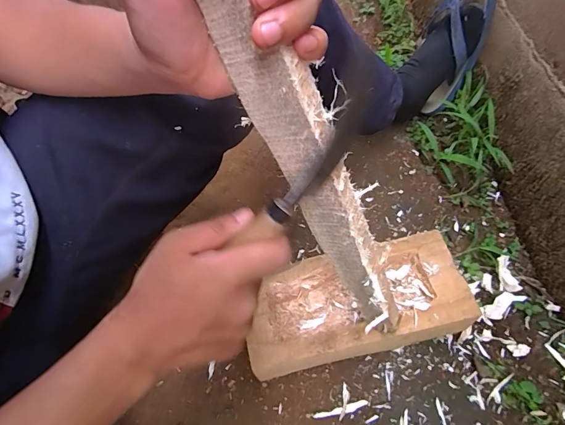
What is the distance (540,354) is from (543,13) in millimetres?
407

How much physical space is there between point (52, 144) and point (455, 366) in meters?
0.48

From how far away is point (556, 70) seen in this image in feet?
1.40

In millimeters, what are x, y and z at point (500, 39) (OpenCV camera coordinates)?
(317, -251, 535)

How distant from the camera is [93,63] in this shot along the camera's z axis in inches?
9.63

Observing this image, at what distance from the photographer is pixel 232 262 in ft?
0.78

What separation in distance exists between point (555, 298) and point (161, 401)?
1.604 ft

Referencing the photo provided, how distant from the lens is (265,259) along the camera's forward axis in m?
0.24

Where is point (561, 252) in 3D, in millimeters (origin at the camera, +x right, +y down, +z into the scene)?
(332, 48, 437)

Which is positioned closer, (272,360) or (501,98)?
(272,360)

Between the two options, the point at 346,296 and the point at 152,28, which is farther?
the point at 346,296

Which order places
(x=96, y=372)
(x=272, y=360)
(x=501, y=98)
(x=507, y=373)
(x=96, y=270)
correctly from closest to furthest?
(x=96, y=372) → (x=96, y=270) → (x=272, y=360) → (x=507, y=373) → (x=501, y=98)

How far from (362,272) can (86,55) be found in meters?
0.27

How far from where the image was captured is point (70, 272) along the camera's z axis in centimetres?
33.2

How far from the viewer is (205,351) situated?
0.25 metres

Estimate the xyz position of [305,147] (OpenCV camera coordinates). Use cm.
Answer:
(1.5, -4.2, 23.9)

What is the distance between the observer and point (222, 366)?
1.475ft

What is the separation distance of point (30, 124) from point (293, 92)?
0.23m

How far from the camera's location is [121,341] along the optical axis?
231mm

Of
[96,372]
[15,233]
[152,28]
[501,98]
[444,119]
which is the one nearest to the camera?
[152,28]

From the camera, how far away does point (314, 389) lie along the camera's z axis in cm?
43.0

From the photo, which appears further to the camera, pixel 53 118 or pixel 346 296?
pixel 346 296

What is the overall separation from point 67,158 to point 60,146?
0.036ft
